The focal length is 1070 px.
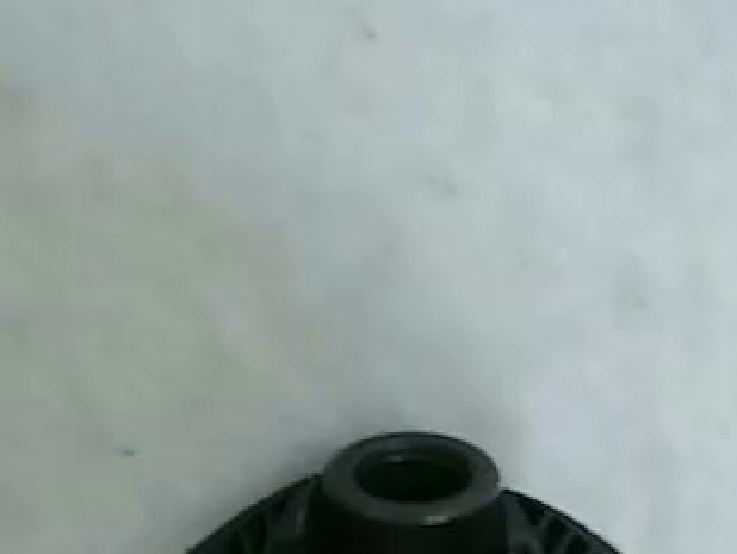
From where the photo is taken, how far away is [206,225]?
5.13 inches

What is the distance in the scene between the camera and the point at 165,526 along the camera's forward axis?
0.452 feet

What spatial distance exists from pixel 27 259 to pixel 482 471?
0.194 feet

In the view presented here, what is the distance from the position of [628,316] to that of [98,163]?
0.07 metres

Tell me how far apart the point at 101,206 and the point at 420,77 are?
4.0cm

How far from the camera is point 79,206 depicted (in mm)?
130

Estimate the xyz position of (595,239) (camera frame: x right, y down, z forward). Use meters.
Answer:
(0.027, -0.005, 0.129)

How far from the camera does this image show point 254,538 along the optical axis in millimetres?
119

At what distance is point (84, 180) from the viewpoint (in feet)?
0.42

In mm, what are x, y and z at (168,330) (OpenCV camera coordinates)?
(-24, 7, 133)

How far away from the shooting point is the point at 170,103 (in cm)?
12.7

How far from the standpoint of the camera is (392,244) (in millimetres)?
130

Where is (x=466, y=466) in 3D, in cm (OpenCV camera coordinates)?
(1.1, 2.2, 12.1)

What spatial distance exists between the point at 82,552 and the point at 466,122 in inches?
2.86

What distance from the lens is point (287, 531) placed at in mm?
118

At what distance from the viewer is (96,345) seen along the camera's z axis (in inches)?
5.24

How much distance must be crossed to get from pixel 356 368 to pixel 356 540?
2.5cm

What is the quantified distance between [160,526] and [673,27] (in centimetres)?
8.7
